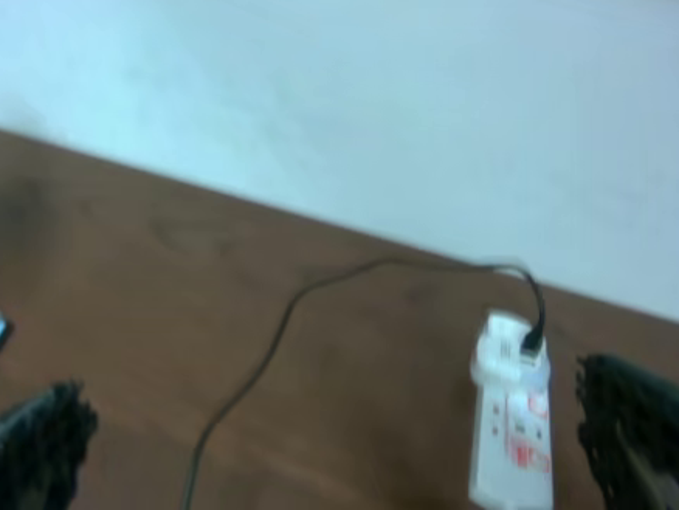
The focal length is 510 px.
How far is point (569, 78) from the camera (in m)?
0.509
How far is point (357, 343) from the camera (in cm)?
53.7
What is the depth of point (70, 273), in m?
0.568
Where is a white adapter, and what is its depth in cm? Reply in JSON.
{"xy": [510, 458], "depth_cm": 42.6}
